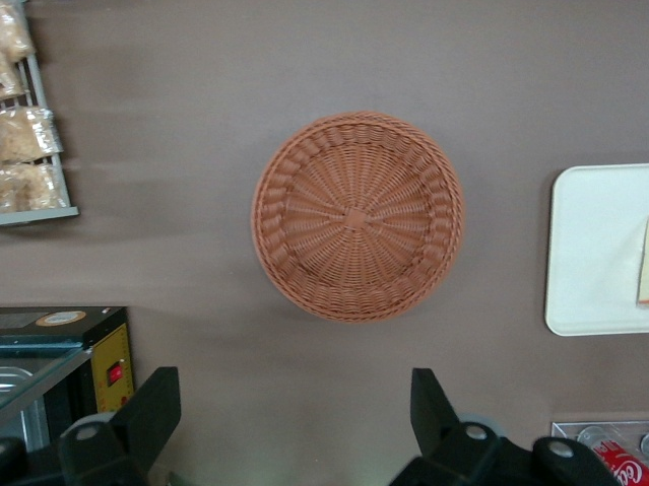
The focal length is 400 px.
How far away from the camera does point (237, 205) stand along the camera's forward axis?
59.9cm

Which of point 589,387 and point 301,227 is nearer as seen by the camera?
point 301,227

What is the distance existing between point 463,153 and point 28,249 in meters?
0.683

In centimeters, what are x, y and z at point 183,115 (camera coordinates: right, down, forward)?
(-20.7, -18.7, 57.9)

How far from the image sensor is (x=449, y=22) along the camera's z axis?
554mm

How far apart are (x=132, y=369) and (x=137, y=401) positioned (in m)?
0.600

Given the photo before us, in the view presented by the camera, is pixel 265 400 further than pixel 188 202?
Yes

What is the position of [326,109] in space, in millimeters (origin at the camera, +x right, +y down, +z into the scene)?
(3, -195, 575)

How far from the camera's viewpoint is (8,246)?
614 mm

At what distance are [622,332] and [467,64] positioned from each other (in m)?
0.489

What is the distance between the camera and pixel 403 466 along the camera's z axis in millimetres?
668

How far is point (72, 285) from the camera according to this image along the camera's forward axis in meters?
0.623

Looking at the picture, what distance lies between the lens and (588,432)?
25.57 inches

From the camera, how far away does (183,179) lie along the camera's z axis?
59.4cm

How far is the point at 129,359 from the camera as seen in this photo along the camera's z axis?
0.627 meters

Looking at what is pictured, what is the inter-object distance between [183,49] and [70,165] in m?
0.243

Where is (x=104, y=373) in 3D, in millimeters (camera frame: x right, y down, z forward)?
(-313, 186, 556)

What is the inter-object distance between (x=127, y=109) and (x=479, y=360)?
0.669m

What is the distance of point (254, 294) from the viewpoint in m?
0.621

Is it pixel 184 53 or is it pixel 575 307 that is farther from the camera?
pixel 575 307

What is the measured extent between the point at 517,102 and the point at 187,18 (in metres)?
0.488
